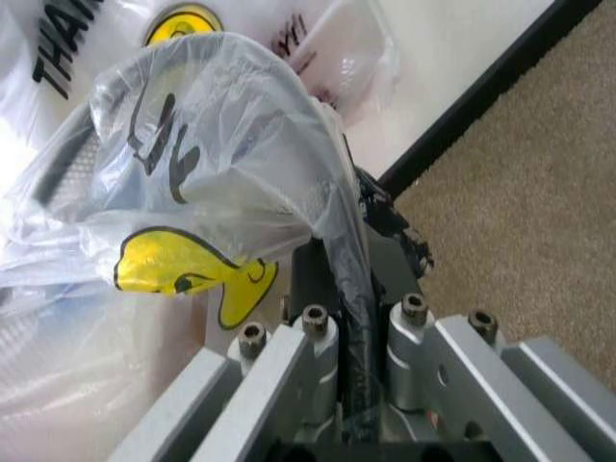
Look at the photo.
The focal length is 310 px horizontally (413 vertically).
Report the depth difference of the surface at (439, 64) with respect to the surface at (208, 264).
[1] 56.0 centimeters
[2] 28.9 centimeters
[2] 28.9 centimeters
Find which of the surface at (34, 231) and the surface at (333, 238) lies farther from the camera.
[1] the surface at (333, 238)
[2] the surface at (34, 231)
[2] the surface at (34, 231)
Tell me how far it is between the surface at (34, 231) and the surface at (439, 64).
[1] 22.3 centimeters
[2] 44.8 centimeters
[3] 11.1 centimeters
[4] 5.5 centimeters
[2] 44.8 centimeters
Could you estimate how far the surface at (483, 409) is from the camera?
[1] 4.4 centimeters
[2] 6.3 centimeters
[2] 6.3 centimeters
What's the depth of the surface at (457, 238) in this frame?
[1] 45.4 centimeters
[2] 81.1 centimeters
[1] 45.4 centimeters
